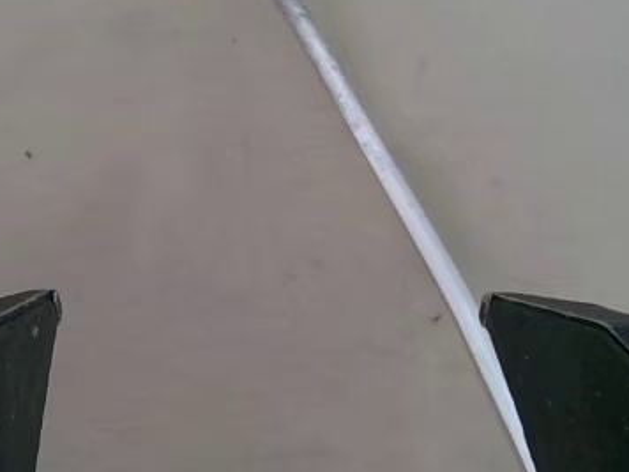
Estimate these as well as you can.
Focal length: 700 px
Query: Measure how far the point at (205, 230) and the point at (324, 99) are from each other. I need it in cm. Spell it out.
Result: Six centimetres.
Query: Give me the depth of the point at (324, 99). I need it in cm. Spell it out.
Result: Twenty-two centimetres.
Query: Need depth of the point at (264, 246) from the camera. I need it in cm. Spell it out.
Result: Twenty centimetres.
